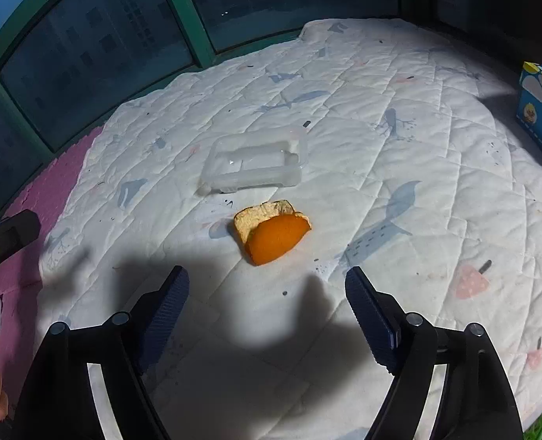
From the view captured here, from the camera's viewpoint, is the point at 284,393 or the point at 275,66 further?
the point at 275,66

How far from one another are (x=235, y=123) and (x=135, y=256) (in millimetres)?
194

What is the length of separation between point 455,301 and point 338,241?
9.4cm

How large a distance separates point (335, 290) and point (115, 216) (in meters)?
0.250

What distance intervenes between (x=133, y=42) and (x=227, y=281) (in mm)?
597

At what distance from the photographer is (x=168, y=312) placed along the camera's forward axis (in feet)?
0.287

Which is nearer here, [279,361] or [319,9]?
[279,361]

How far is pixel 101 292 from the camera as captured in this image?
19.1 centimetres

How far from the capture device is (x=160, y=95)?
434 mm

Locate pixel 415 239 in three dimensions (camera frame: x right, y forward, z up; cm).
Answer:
(10.0, 14.5, -1.5)

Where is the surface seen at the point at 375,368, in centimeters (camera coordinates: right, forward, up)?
(6.0, 11.0, -8.6)

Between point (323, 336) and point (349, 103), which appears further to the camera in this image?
point (349, 103)

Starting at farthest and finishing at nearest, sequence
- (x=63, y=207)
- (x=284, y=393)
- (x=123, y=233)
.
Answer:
(x=63, y=207)
(x=123, y=233)
(x=284, y=393)

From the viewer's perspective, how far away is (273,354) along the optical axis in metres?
0.132

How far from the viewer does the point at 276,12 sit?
16.63 inches

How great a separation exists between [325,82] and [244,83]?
138 mm

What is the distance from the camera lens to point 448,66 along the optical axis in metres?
0.253

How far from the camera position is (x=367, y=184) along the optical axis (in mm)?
181

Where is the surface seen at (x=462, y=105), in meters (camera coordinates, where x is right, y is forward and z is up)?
(0.234, 0.199, 0.134)

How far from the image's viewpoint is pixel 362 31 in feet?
1.254

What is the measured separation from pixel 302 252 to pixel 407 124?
17.3 centimetres

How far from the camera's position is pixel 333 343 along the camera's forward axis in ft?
0.415

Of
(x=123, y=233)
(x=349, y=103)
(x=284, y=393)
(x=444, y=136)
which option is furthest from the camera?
(x=349, y=103)
